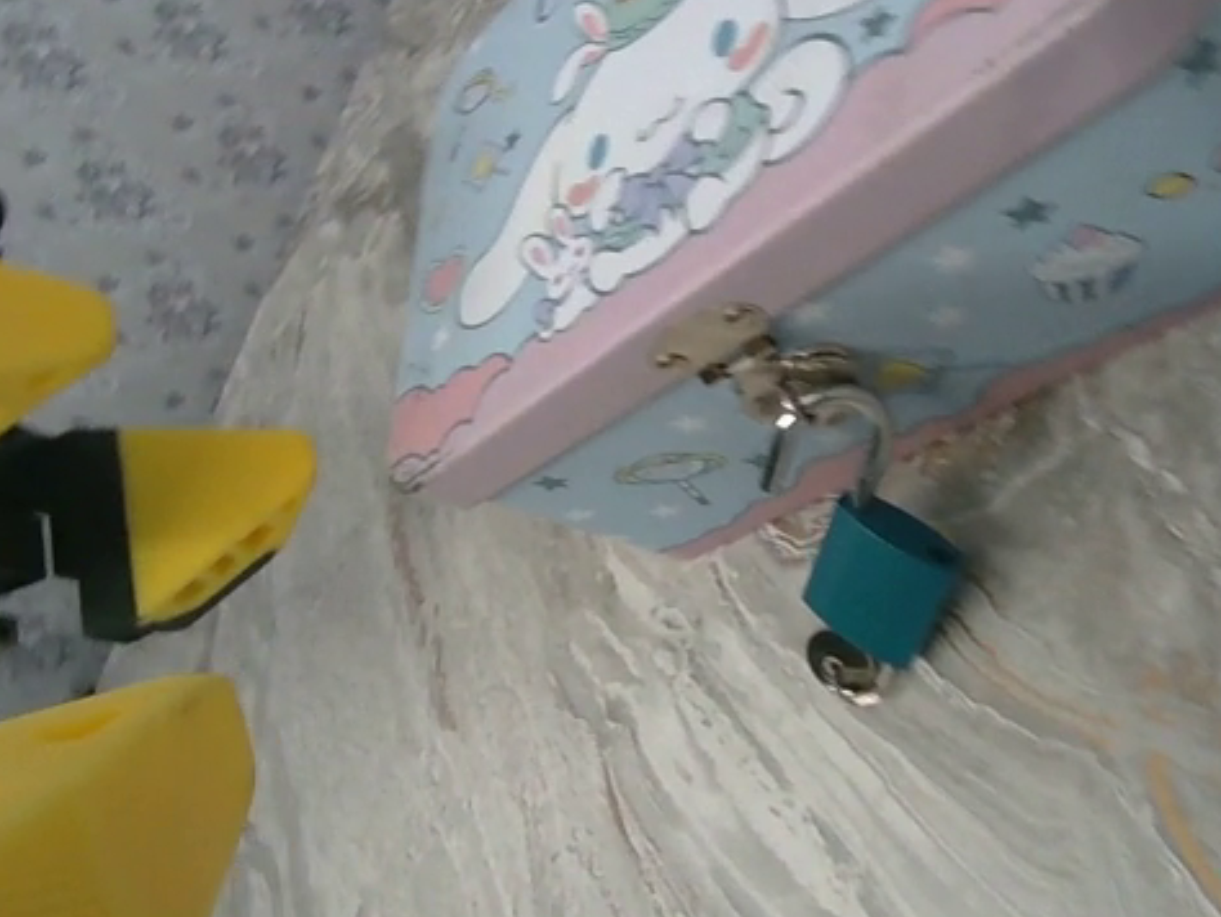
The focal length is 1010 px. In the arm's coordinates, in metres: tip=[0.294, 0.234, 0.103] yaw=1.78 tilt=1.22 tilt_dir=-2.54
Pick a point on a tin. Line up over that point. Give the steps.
Tin: pixel (779, 50)
Going straight down, the gripper lands at: (1186, 816)
Offset right in the image ≈ 0.001 m
Offset up in the image ≈ 0.100 m
Image right, in the arm's axes = (cos(yaw), sin(yaw)) = (cos(1.78), sin(1.78)) = (-0.208, 0.978)
Image up, in the arm's axes = (-sin(yaw), cos(yaw)) = (-0.978, -0.208)
Move = offset right · image right + offset up · image up = 0.001 · (-0.208, 0.978) + 0.100 · (-0.978, -0.208) = (-0.098, -0.020) m
Target = tip + move = (0.294, 0.234) + (-0.098, -0.020) = (0.196, 0.214) m
Distance to move = √((-0.098)² + (-0.020)²) = 0.100 m
Lined up before the move (within 0.02 m)? 0.100 ≥ 0.02, so no
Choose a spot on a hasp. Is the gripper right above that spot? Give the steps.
Hasp: pixel (732, 346)
Going straight down, the gripper lands at: (1186, 816)
Offset right in the image ≈ -0.028 m
Offset up in the image ≈ 0.066 m
Image right, in the arm's axes = (cos(yaw), sin(yaw)) = (cos(1.78), sin(1.78)) = (-0.208, 0.978)
Image up, in the arm's axes = (-sin(yaw), cos(yaw)) = (-0.978, -0.208)
Move = offset right · image right + offset up · image up = -0.028 · (-0.208, 0.978) + 0.066 · (-0.978, -0.208) = (-0.059, -0.041) m
Target = tip + move = (0.294, 0.234) + (-0.059, -0.041) = (0.235, 0.193) m
Distance to move = √((-0.059)² + (-0.041)²) = 0.072 m
Lined up (within 0.02 m)? 0.072 ≥ 0.02, so no
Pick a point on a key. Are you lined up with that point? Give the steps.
Key: pixel (843, 676)
Going straight down, the gripper lands at: (1186, 816)
Offset right in the image ≈ -0.059 m
Offset up in the image ≈ 0.032 m
Image right, in the arm's axes = (cos(yaw), sin(yaw)) = (cos(1.78), sin(1.78)) = (-0.208, 0.978)
Image up, in the arm's axes = (-sin(yaw), cos(yaw)) = (-0.978, -0.208)
Move = offset right · image right + offset up · image up = -0.059 · (-0.208, 0.978) + 0.032 · (-0.978, -0.208) = (-0.019, -0.064) m
Target = tip + move = (0.294, 0.234) + (-0.019, -0.064) = (0.275, 0.170) m
Distance to move = √((-0.019)² + (-0.064)²) = 0.067 m
Lined up (within 0.02 m)? 0.067 ≥ 0.02, so no
